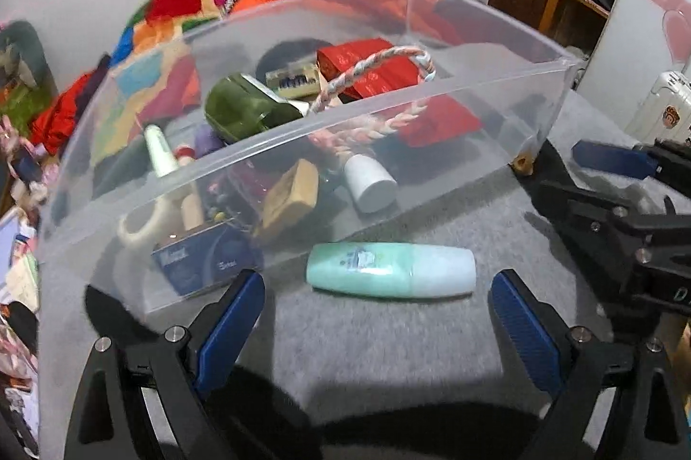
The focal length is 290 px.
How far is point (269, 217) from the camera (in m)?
0.100
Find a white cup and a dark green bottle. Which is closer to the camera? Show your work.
White cup: at (372, 187), depth: about 11.6 cm
Dark green bottle: at (241, 107), depth: about 14.0 cm
Comparison: 11.6 < 14.0
Closer to the camera: white cup
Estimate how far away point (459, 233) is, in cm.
14.1
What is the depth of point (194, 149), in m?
0.156
